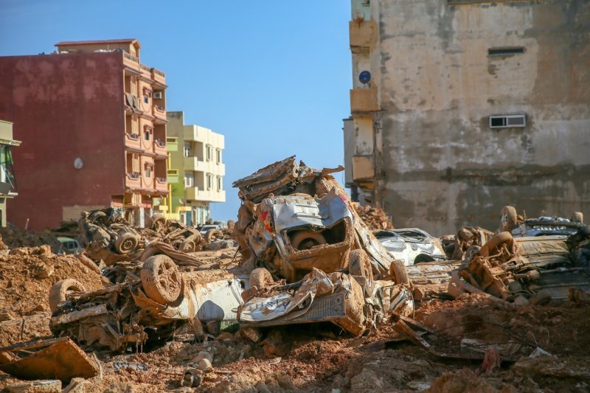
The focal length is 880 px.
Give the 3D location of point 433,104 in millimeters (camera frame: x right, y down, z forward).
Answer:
(5514, -3676, 35031)

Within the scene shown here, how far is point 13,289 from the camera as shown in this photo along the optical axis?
17906 mm

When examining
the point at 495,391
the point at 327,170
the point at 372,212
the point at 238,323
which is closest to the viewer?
the point at 495,391

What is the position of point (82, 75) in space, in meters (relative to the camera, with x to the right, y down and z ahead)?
(-13.63, -7.75, 56.28)

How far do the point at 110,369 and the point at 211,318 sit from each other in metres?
2.71

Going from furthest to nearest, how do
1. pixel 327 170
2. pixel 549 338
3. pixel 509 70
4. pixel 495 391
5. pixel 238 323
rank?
pixel 509 70, pixel 327 170, pixel 238 323, pixel 549 338, pixel 495 391

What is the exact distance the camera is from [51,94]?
56.3 metres

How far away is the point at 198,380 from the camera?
10.1 metres

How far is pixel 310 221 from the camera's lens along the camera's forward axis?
1534 cm

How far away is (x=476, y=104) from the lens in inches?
1369

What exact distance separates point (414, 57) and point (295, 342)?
80.5ft

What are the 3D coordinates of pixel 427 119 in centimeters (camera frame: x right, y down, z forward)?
(529, -307, 3512)

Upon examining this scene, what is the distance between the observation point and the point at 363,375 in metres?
9.66

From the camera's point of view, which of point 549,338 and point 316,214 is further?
point 316,214

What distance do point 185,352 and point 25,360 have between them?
8.52 ft

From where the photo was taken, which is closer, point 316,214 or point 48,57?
point 316,214

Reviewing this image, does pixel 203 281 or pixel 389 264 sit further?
pixel 389 264

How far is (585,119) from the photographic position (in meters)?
34.5

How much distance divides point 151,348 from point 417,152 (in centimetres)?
2377

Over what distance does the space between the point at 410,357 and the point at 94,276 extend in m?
10.1

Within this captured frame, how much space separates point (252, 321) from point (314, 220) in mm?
3748

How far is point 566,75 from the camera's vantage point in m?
34.4

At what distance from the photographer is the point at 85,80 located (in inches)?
2221
